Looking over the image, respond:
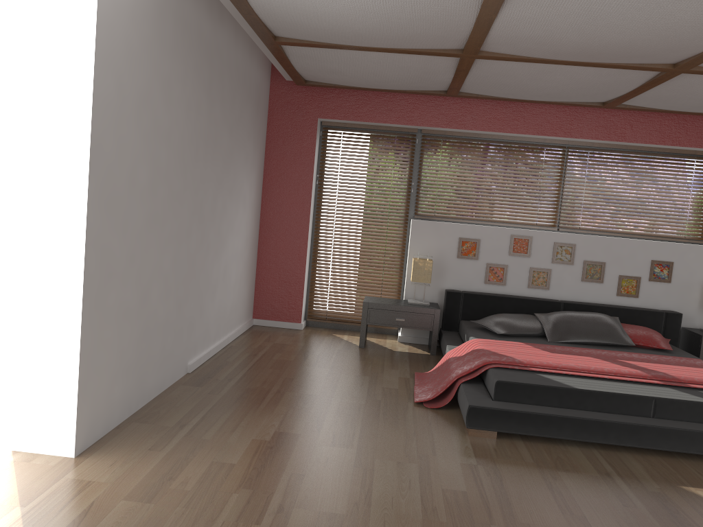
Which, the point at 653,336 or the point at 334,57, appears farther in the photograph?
the point at 653,336

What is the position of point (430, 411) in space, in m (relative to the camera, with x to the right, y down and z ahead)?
(0.51, 0.95, 3.91)

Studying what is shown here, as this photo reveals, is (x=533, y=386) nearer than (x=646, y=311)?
Yes

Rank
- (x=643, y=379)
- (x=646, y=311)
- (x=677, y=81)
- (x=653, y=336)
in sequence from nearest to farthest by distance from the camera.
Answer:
(x=643, y=379) < (x=677, y=81) < (x=653, y=336) < (x=646, y=311)

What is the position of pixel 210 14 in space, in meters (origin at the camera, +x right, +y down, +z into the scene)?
(-0.94, -1.66, 4.05)

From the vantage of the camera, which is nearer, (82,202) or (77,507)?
(77,507)

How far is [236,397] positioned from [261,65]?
3170 millimetres

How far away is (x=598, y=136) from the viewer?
576cm

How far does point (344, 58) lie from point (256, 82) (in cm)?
121

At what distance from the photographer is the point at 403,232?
6.16 metres

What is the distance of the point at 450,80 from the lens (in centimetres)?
500

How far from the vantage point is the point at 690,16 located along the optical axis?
3038mm

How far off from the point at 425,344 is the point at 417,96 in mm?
2403

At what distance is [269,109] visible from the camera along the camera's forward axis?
19.6 ft

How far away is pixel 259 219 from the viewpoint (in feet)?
19.9

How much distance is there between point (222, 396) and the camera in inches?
151

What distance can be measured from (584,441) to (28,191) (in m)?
3.15

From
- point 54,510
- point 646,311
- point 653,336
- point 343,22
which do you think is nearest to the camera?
point 54,510

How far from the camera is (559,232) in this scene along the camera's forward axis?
606 cm

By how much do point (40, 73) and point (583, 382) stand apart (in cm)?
337

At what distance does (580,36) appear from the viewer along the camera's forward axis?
3.42 m

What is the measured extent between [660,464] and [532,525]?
125cm

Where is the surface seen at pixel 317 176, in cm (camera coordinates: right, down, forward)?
(-35, -88, 620)
